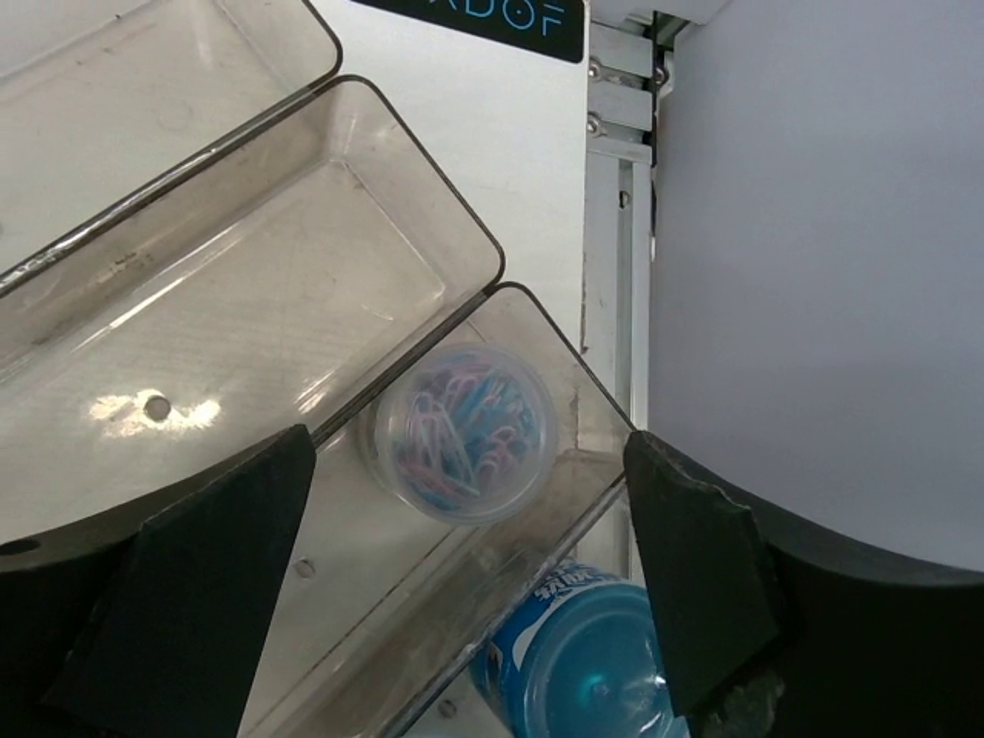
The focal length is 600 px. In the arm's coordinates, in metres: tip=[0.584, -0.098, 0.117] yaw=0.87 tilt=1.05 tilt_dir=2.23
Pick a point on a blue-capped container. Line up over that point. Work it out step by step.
Blue-capped container: at (592, 661)
Spot straight below the gripper: (420, 446)
Error right in the picture ~ 0.052 m
Error up in the picture ~ -0.066 m
Picture right, in the arm's axes = (cos(yaw), sin(yaw)) = (cos(0.87), sin(0.87)) = (0.645, 0.764)
Picture up, in the arm's axes = (-sin(yaw), cos(yaw)) = (-0.764, 0.645)
Move = error right * picture right + error up * picture up = 0.052 * (0.645, 0.764) + (-0.066) * (-0.764, 0.645) = (0.084, -0.003) m
Target = tip + move = (0.584, -0.098) + (0.084, -0.003) = (0.668, -0.101) m
Distance to move = sqrt(0.084**2 + (-0.003)**2) = 0.084 m
Already lined up (within 0.02 m)? 0.084 >= 0.02, so no
